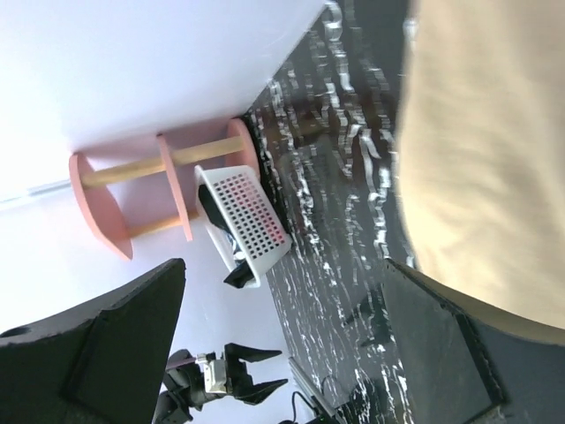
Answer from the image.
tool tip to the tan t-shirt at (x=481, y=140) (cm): 13
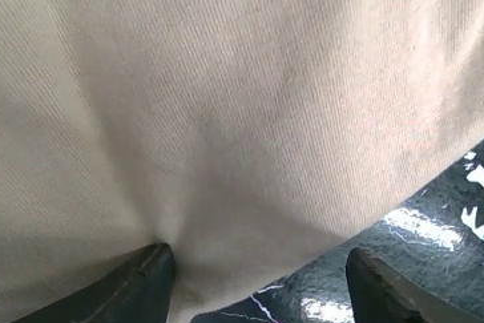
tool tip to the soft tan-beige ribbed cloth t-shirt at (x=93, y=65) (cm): 7
